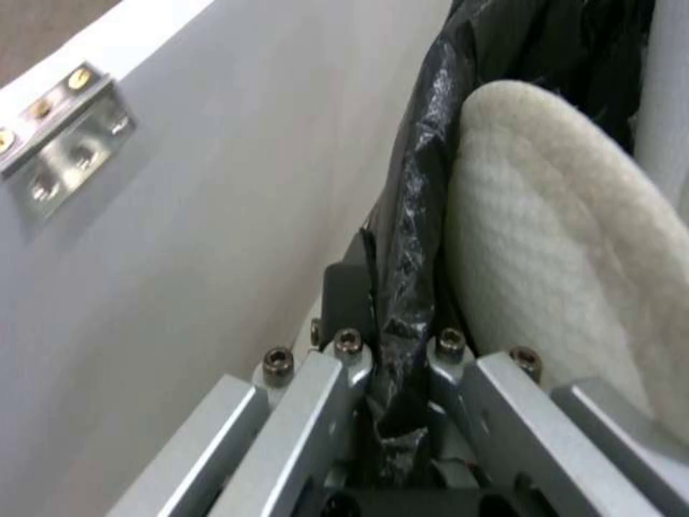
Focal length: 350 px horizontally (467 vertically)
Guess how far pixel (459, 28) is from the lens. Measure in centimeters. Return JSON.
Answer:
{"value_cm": 12.8}
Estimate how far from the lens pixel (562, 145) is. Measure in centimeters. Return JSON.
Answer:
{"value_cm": 9.2}
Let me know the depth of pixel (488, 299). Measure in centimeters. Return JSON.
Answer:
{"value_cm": 11.9}
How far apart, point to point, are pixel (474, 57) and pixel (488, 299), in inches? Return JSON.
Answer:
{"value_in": 2.6}
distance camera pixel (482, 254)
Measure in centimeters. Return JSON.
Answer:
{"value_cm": 11.8}
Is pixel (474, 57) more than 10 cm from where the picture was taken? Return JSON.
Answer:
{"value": true}
